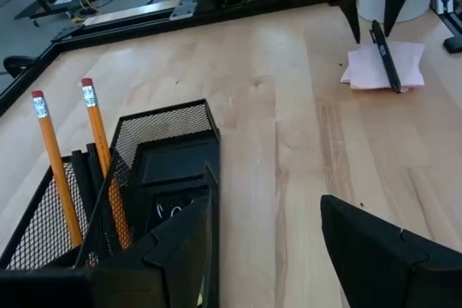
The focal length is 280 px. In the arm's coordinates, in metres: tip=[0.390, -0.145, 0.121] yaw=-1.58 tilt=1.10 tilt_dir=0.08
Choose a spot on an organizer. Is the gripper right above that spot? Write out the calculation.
Organizer: at (168, 172)
Where the gripper would land: (280, 299)
Offset right in the image ≈ -0.110 m
Offset up in the image ≈ 0.135 m
Image right, in the arm's axes = (cos(yaw), sin(yaw)) = (cos(-1.58), sin(-1.58)) = (-0.009, -1.000)
Image up, in the arm's axes = (-sin(yaw), cos(yaw)) = (1.000, -0.009)
Move = offset right × image right + offset up × image up = -0.110 × (-0.009, -1.000) + 0.135 × (1.000, -0.009) = (0.136, 0.109) m
New position = tip + move = (0.390, -0.145) + (0.136, 0.109) = (0.526, -0.036) m
Length of the move = √(0.136² + 0.109²) = 0.174 m
Lined up (within 0.02 m)? 0.174 ≥ 0.02, so no
